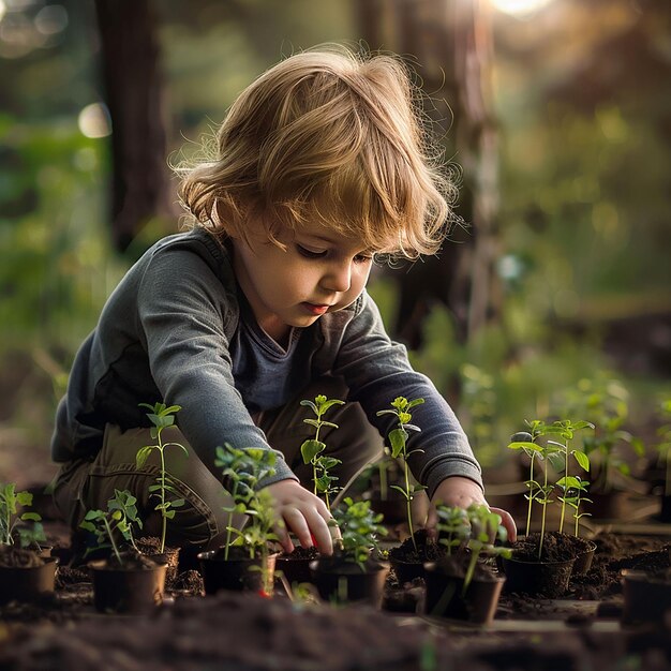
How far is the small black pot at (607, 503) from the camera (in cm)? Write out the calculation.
Endpoints: (587, 505), (628, 505)
Actual size ≈ 14.9 cm
Size in pixels = 628 − 587 = 41 px
Focal length ≈ 960 px
Distance = focal length × actual size ÷ size in pixels = 960 × 14.9 ÷ 41 = 348.9 cm
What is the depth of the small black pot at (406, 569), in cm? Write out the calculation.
Endpoints: (389, 561), (425, 562)
Actual size ≈ 8.5 cm
Size in pixels = √((425 − 389)² + (562 − 561)²) = 36 px
Distance = focal length × actual size ÷ size in pixels = 960 × 8.5 ÷ 36 = 226.7 cm
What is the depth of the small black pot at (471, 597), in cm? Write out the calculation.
Endpoints: (424, 594), (500, 594)
Actual size ≈ 15.6 cm
Size in pixels = 500 − 424 = 76 px
Distance = focal length × actual size ÷ size in pixels = 960 × 15.6 ÷ 76 = 197.1 cm
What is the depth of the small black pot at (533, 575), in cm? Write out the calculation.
Endpoints: (502, 566), (572, 569)
Actual size ≈ 16.7 cm
Size in pixels = √((572 − 502)² + (569 − 566)²) = 70 px
Distance = focal length × actual size ÷ size in pixels = 960 × 16.7 ÷ 70 = 229.0 cm
